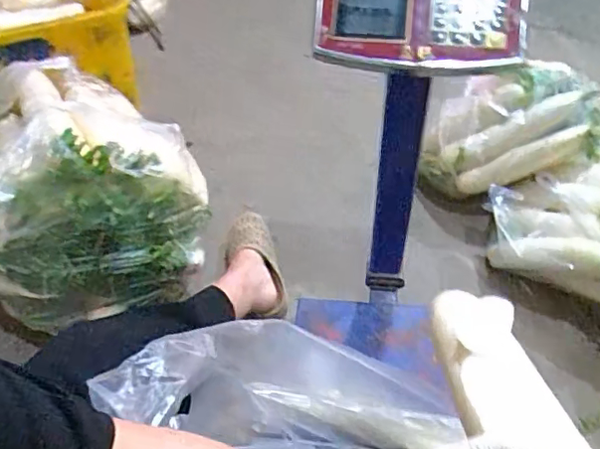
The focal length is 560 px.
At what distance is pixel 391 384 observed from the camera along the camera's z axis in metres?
0.67

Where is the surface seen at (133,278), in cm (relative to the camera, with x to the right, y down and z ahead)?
(-25.7, 8.5, 87.8)

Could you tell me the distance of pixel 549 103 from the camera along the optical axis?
1.08 meters

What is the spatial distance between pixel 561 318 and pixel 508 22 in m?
0.65

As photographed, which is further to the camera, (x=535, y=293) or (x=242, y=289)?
(x=535, y=293)

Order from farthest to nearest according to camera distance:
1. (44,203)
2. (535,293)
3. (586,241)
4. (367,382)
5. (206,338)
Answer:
(535,293), (586,241), (44,203), (367,382), (206,338)

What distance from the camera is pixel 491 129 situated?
1134 mm

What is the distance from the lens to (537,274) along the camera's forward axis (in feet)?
3.30

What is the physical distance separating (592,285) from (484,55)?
526 mm

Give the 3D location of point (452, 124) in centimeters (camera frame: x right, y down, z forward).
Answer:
(33.5, -22.0, 121.6)

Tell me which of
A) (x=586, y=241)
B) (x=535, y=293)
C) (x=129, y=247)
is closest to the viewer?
(x=129, y=247)

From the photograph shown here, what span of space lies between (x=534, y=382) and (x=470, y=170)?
0.79 m

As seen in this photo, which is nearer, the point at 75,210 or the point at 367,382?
the point at 367,382

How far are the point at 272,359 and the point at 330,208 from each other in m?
0.72

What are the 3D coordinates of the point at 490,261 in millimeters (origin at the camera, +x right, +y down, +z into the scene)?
(379, 74, 1091)

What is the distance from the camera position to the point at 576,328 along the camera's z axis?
3.394 feet

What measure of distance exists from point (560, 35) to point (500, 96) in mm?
1107

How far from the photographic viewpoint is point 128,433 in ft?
1.23

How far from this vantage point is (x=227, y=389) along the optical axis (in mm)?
584

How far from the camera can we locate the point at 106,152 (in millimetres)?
783

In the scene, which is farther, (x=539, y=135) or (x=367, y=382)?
(x=539, y=135)

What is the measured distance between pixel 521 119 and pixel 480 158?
0.11 metres

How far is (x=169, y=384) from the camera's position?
0.47 meters
